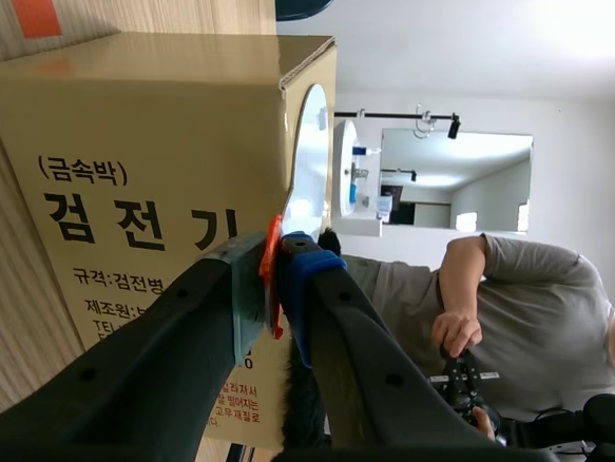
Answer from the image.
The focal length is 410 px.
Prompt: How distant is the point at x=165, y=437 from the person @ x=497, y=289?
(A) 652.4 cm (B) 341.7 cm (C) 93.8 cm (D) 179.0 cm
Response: C

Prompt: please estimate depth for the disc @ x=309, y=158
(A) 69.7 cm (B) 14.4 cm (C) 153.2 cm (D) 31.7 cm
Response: B

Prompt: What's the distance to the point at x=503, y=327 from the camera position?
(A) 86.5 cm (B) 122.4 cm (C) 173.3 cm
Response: A

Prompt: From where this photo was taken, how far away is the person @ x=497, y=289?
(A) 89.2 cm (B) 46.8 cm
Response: A

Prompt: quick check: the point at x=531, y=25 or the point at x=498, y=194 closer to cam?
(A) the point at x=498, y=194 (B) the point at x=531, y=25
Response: B

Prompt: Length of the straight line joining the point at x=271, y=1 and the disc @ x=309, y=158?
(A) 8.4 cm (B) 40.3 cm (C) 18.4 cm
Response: B

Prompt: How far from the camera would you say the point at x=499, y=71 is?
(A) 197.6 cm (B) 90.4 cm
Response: A

